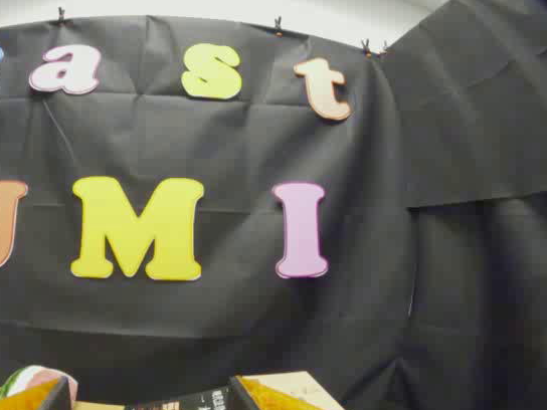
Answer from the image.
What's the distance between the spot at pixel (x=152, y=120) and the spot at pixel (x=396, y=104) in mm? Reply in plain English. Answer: roughly 913 mm
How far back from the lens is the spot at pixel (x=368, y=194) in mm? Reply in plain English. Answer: Approximately 1048 mm.
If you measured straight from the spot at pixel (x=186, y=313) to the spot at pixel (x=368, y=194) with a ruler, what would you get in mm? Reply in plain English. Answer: 704 mm
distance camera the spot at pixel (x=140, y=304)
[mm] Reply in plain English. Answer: Close to 755 mm.
